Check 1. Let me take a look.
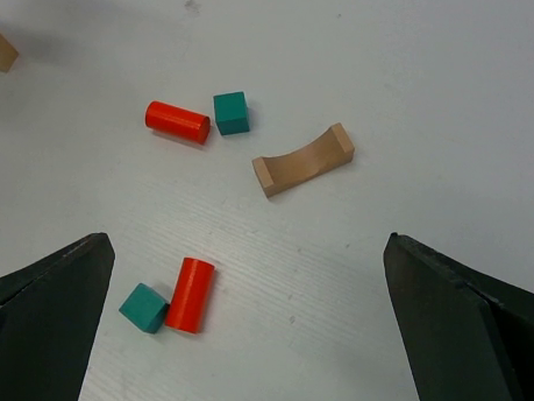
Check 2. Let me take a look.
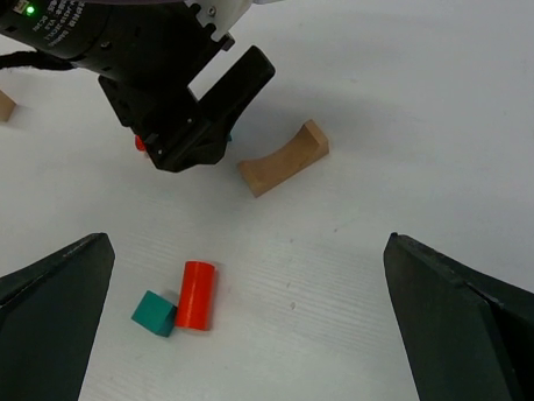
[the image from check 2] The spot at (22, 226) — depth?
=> The camera's distance to the spot at (22, 226) comes out to 16 in.
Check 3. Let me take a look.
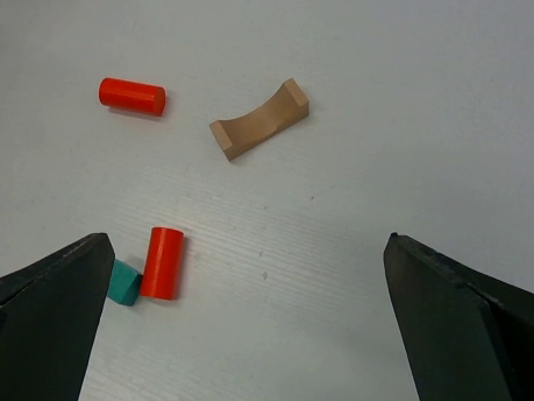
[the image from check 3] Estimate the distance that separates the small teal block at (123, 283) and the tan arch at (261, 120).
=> The vector from the small teal block at (123, 283) to the tan arch at (261, 120) has a length of 6 in.
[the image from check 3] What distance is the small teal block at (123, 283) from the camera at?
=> From where the picture was taken, the small teal block at (123, 283) is about 12 in away.
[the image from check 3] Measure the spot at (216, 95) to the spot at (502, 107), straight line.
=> As the crow flies, the spot at (216, 95) to the spot at (502, 107) is 9 in.
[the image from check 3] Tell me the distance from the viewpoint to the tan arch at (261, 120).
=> The camera depth at the tan arch at (261, 120) is 14 in.
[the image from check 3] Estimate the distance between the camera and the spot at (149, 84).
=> The spot at (149, 84) lies at roughly 15 in from the camera.
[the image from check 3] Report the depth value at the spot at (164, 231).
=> The spot at (164, 231) sits 13 in from the camera.
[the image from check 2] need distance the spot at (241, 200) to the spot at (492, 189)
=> As the crow flies, the spot at (241, 200) to the spot at (492, 189) is 8 in.
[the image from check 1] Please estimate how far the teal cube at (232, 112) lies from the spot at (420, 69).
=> Taking depth into account, the teal cube at (232, 112) and the spot at (420, 69) are 6 in apart.
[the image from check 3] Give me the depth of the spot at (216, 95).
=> As far as I can tell, the spot at (216, 95) is 15 in from the camera.
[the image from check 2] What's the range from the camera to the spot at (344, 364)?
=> The spot at (344, 364) appears at a camera distance of 13 in.
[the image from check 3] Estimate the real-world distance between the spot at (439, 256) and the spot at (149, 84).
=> The Euclidean distance from the spot at (439, 256) to the spot at (149, 84) measures 13 in.
